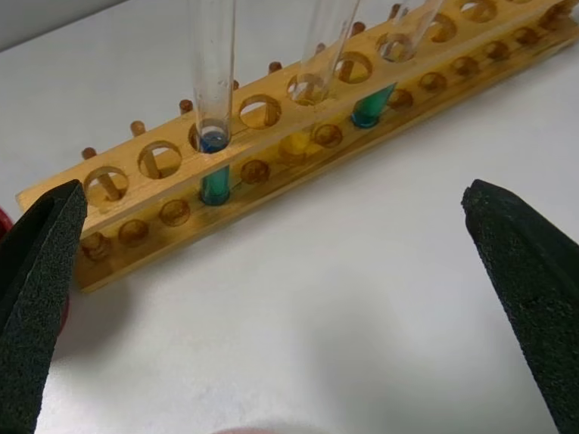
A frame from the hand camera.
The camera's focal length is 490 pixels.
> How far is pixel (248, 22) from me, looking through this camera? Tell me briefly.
The camera sees pixel (248, 22) at a depth of 38.7 centimeters.
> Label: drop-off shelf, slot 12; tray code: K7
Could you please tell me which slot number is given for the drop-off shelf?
The drop-off shelf slot number is 12.
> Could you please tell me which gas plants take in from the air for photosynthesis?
Plants take in carbon dioxide for photosynthesis.
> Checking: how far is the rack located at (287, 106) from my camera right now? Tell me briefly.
The camera is separated from the rack located at (287, 106) by 25.8 centimeters.
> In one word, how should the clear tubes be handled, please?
Gently
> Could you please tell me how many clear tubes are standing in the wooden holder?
There are three clear tubes standing in the wooden holder.
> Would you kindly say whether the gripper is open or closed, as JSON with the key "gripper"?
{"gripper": "open"}
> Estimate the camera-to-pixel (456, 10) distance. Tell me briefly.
The range from the camera to pixel (456, 10) is 30.4 centimeters.
